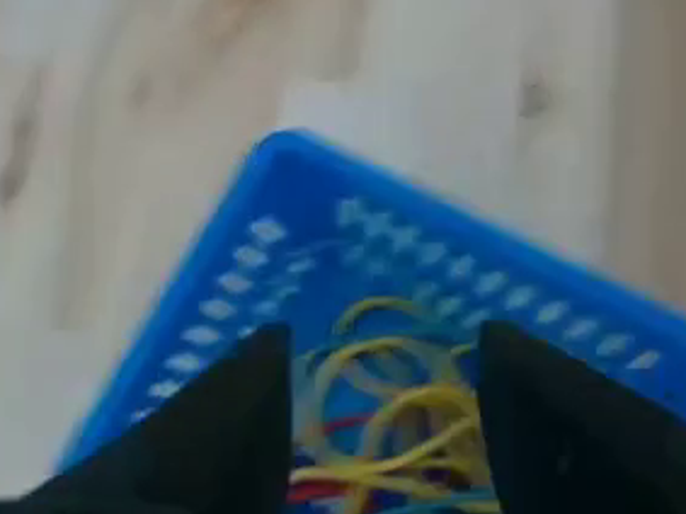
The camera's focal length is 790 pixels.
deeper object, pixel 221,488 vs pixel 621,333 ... pixel 621,333
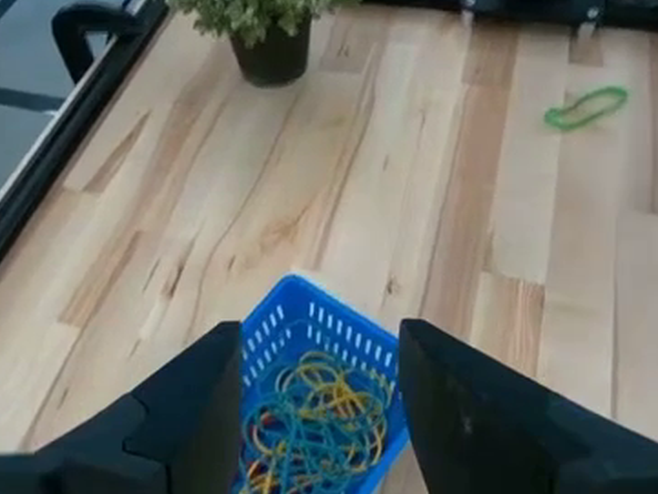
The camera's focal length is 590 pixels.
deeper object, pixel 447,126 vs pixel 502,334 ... pixel 447,126
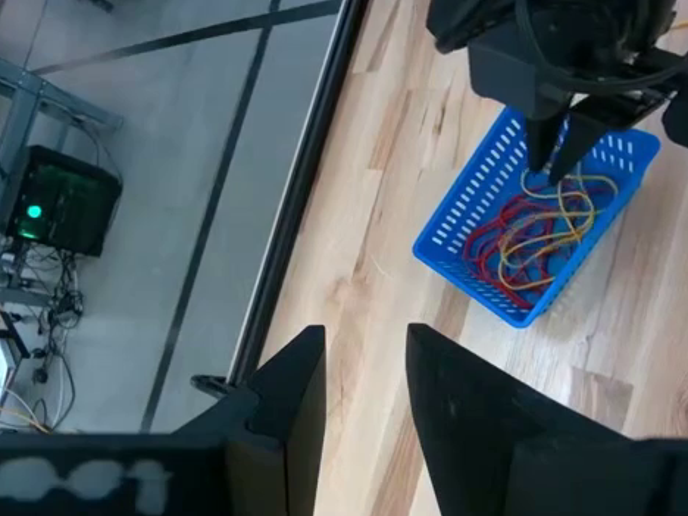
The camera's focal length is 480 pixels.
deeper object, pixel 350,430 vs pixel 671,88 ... pixel 350,430
